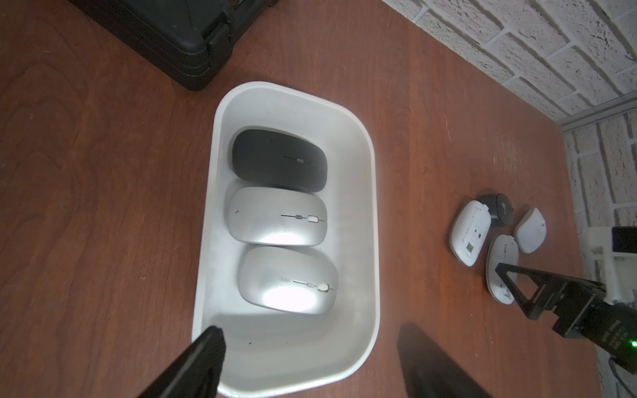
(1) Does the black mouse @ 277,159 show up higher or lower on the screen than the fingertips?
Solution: Higher
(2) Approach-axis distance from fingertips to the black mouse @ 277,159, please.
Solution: About 17.2 centimeters
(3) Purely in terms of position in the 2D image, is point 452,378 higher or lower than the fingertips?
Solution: Lower
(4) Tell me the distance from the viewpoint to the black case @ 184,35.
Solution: About 18.5 centimeters
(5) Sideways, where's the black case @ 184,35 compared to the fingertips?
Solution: 10.7 centimeters left
